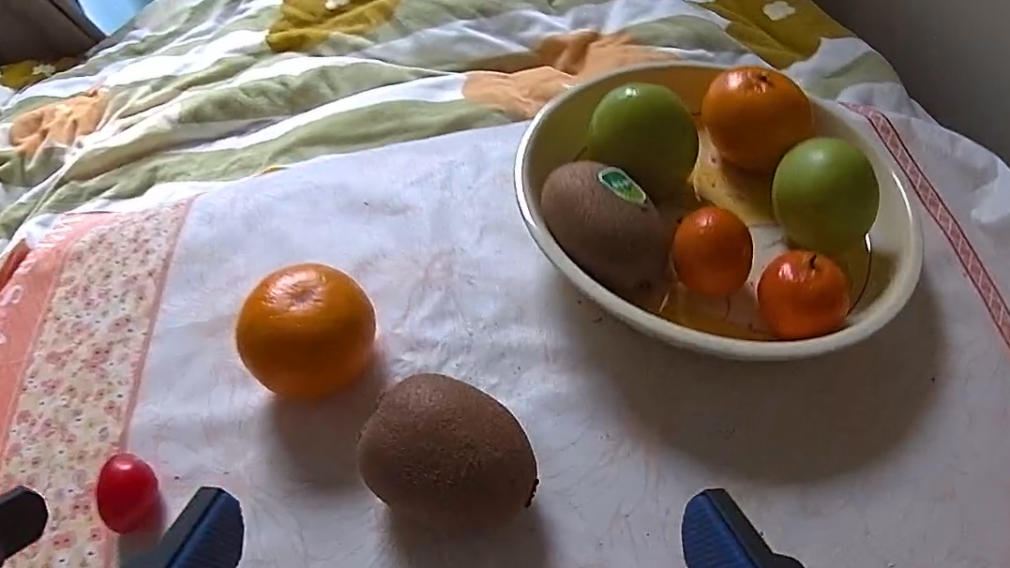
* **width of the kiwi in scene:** 5.9 cm
